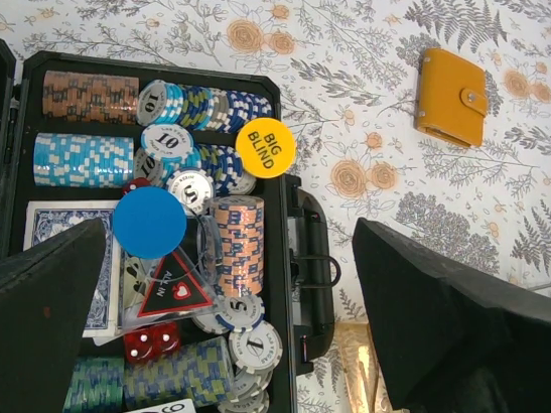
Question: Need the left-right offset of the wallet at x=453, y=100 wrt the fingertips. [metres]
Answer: Right 0.244 m

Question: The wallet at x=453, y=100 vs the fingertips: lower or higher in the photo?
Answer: Higher

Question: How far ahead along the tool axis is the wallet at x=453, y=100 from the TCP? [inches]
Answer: 11.6 in

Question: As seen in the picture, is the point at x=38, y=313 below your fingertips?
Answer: Yes

